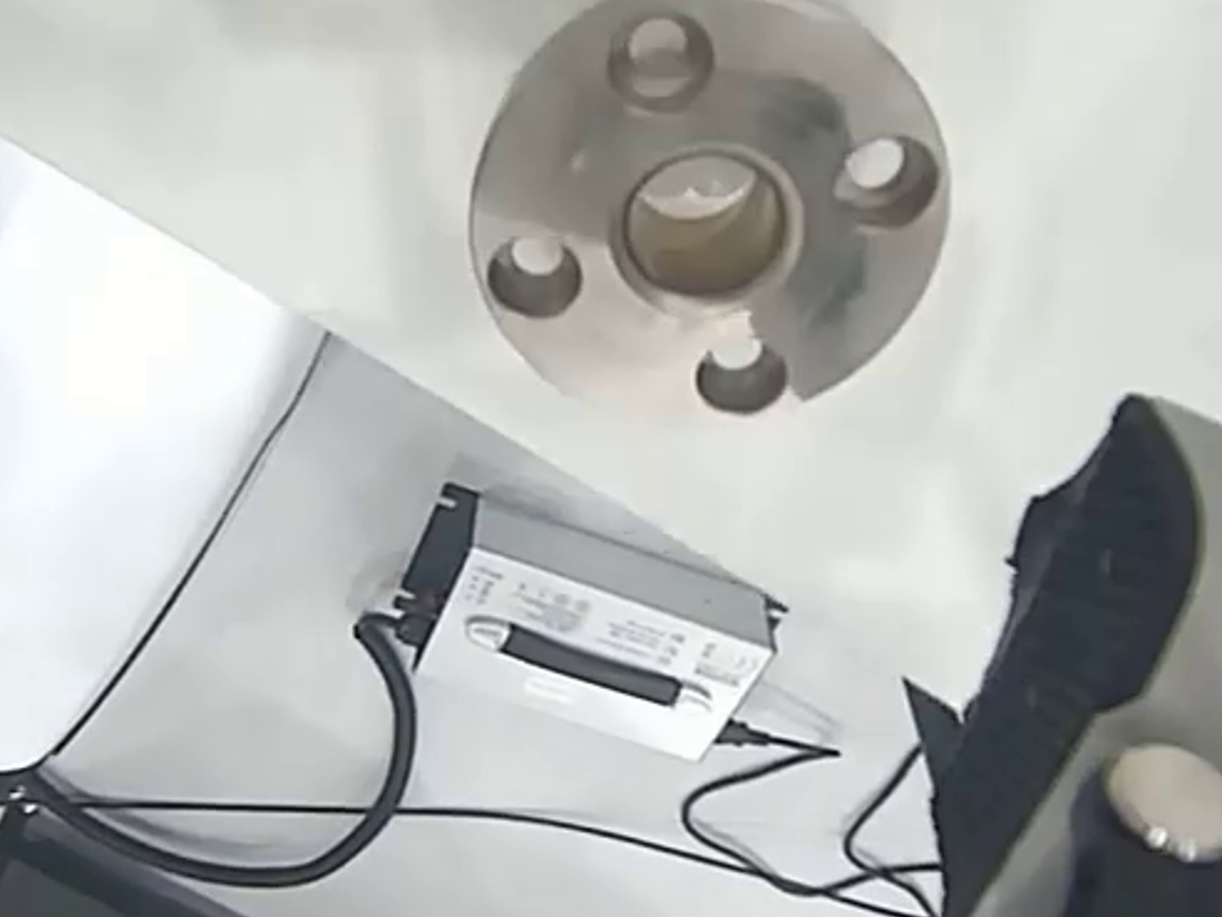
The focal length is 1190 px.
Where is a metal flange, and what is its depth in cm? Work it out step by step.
Location: (577, 165)
Endpoints: (483, 149), (944, 238)
Size in the image = √((944 - 483)² + (238 - 149)²) = 470 px
Actual size ≈ 5.5 cm
Distance from the camera = focal length × actual size / size in the image = 1190 × 5.5 / 470 = 13.9 cm
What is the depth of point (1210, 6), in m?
0.14
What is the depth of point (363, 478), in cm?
92.7
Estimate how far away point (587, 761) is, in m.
1.05
